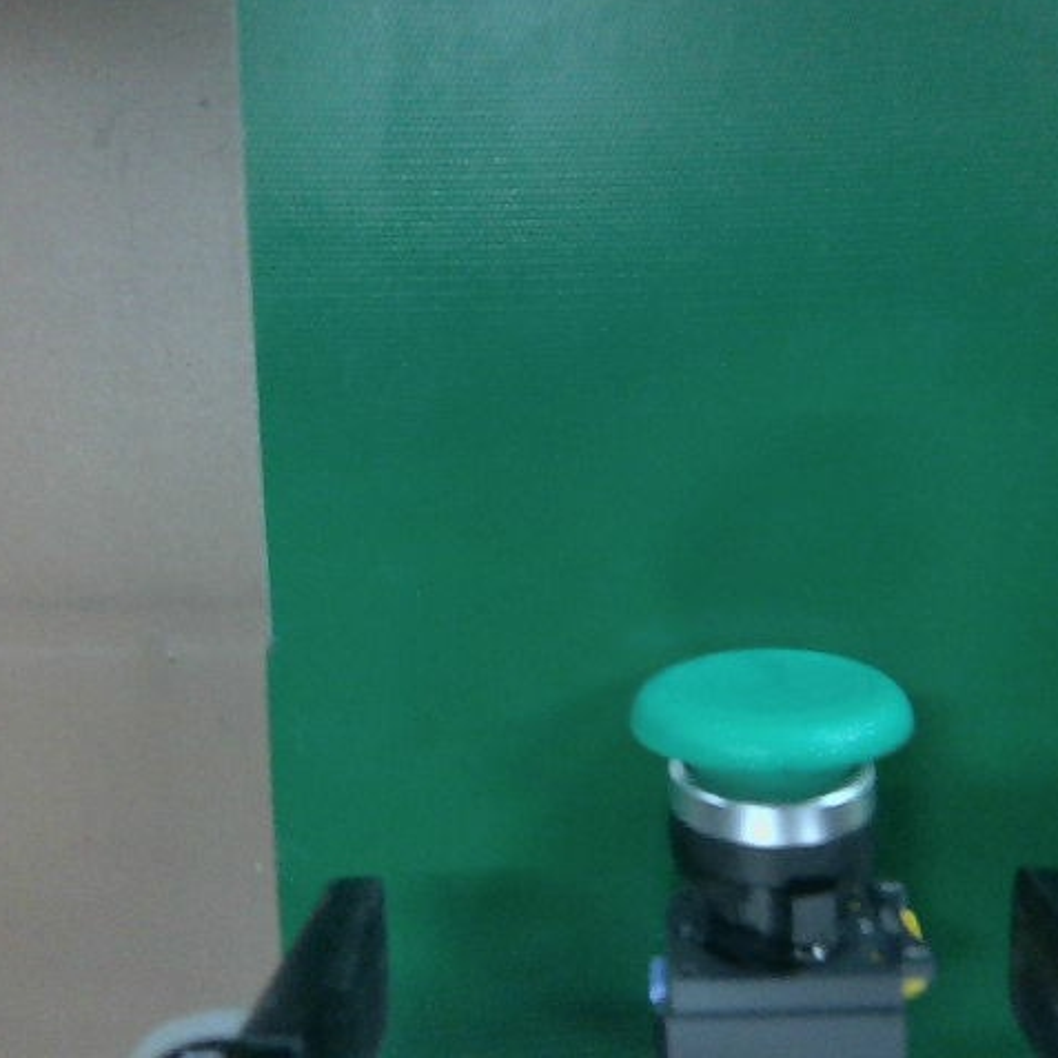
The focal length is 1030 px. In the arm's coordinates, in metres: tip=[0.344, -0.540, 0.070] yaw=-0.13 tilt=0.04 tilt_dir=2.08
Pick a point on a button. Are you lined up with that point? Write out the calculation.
Button: pixel (772, 748)
Spot straight below the gripper: (695, 904)
Gap right in the image ~ 0.010 m
Gap up in the image ~ 0.029 m
Image right, in the arm's axes = (cos(yaw), sin(yaw)) = (cos(-0.13), sin(-0.13)) = (0.992, -0.130)
Image up, in the arm's axes = (-sin(yaw), cos(yaw)) = (0.130, 0.992)
Move = gap right * image right + gap up * image up = 0.010 * (0.992, -0.130) + 0.029 * (0.130, 0.992) = (0.014, 0.027) m
Target = tip + move = (0.344, -0.540) + (0.014, 0.027) = (0.358, -0.513) m
Length of the move = sqrt(0.014**2 + 0.027**2) = 0.030 m
Lined up (within 0.02 m)? 0.030 >= 0.02, so no
